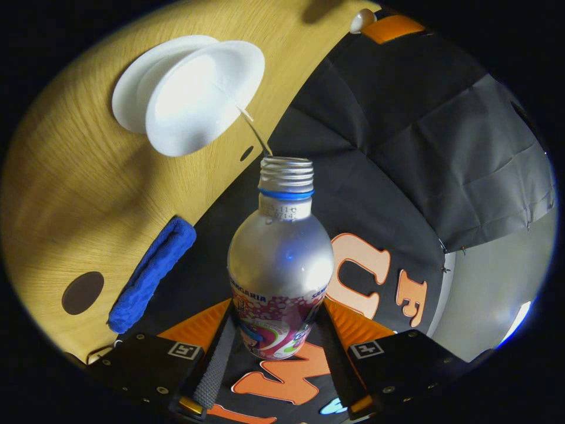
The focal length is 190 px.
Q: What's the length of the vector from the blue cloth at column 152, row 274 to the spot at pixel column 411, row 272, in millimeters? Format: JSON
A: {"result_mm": 933}
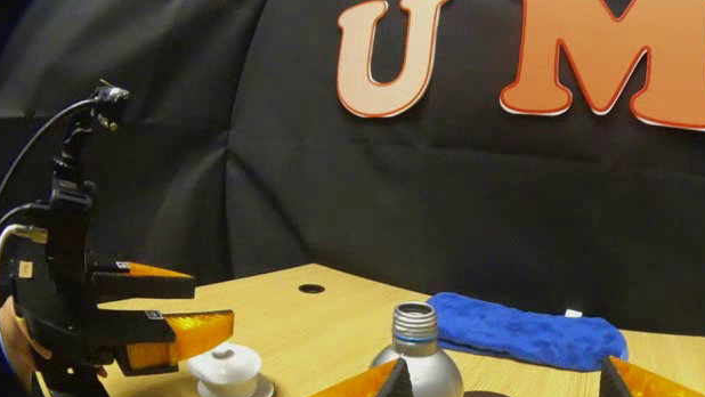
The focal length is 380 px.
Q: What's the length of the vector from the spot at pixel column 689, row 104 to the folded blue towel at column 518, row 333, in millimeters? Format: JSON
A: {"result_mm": 444}
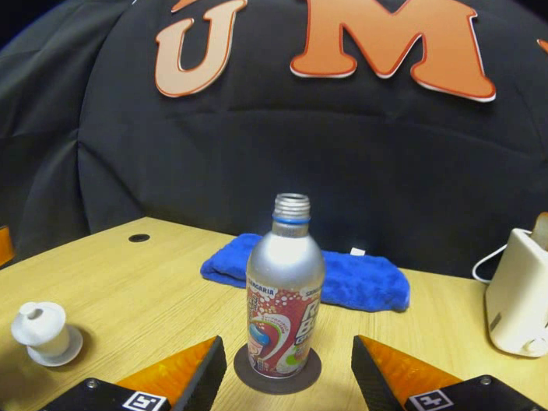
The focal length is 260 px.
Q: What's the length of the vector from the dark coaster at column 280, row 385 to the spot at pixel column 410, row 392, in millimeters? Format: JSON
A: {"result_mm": 160}
